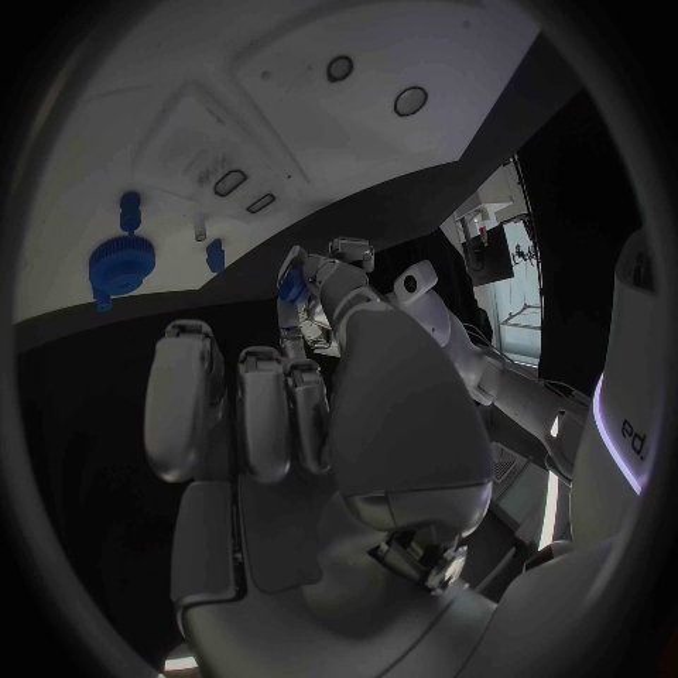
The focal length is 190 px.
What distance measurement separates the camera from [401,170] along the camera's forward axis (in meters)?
0.159

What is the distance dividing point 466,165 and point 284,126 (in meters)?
0.230

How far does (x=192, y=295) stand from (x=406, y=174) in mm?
348

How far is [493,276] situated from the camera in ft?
3.698

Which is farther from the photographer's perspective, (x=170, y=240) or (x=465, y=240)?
(x=465, y=240)

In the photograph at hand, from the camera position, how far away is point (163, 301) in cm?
22.0

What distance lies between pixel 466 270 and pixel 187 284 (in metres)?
1.608

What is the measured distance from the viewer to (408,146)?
121mm

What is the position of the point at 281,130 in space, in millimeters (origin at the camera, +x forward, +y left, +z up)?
(80, 29, 92)

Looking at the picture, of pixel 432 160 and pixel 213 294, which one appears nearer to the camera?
pixel 432 160

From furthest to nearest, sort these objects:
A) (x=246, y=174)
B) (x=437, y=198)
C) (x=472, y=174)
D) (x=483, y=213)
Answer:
(x=483, y=213) → (x=437, y=198) → (x=472, y=174) → (x=246, y=174)

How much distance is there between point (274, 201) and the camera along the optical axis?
144mm

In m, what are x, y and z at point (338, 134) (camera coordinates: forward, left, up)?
(0.097, -0.003, 0.105)

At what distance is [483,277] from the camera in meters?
1.212

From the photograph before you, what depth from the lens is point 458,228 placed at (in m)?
1.255

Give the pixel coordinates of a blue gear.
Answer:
[116, 266]

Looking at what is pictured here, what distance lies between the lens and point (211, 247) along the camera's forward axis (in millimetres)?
161

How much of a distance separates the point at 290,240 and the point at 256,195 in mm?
129
